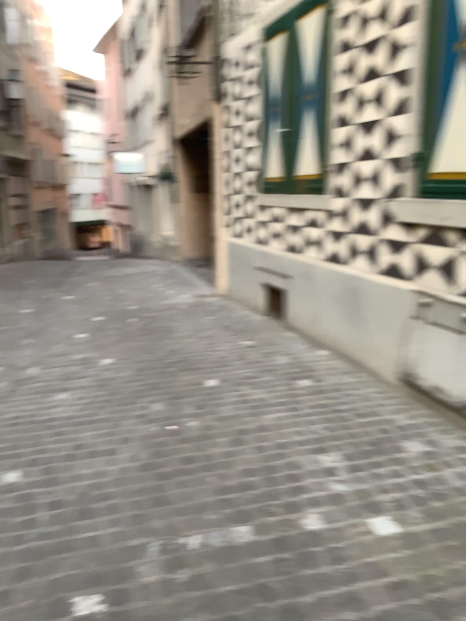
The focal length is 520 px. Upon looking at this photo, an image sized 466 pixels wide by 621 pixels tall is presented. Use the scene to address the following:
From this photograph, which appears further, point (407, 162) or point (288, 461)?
point (407, 162)

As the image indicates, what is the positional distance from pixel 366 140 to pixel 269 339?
6.48 feet

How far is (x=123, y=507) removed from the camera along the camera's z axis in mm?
2344

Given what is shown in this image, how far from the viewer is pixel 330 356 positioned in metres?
4.39

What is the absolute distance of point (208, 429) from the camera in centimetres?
307

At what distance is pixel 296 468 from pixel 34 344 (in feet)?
10.4

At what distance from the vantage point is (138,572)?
1.95m

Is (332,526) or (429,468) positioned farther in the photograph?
(429,468)

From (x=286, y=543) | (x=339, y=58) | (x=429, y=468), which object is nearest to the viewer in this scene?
(x=286, y=543)

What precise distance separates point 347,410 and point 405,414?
0.35 meters

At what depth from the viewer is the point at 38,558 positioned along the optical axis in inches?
80.9

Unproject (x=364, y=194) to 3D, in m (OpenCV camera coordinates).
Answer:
(0.96, -0.84, 3.85)

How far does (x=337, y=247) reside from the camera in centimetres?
431

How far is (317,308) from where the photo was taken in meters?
4.75

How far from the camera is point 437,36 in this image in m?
2.98

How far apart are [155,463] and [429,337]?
1.81 meters

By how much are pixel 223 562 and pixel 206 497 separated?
43cm

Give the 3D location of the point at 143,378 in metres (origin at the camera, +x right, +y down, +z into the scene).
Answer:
(-0.68, 0.52, 3.94)

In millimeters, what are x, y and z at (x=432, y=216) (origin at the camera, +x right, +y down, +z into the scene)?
(1180, -553, 3121)

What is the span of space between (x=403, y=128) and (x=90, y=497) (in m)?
2.84

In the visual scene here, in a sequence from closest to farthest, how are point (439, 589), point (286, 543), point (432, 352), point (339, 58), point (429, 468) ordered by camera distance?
point (439, 589) → point (286, 543) → point (429, 468) → point (432, 352) → point (339, 58)

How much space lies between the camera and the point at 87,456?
2.80 metres
